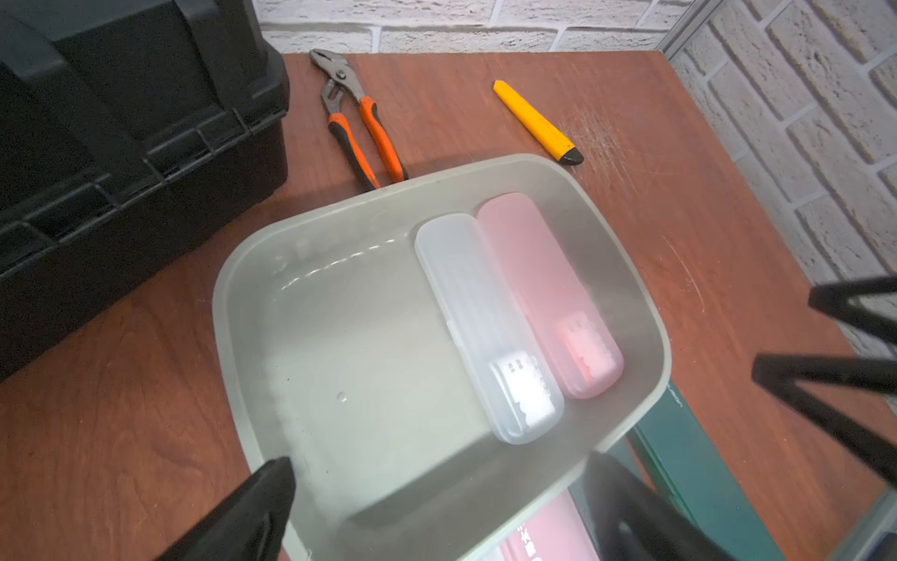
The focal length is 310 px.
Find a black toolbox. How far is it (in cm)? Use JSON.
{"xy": [145, 90], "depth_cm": 16.1}
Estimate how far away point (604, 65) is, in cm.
53.5
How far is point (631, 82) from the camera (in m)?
0.54
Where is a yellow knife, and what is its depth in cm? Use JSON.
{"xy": [546, 133], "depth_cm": 42.1}
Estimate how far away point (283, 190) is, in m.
0.31
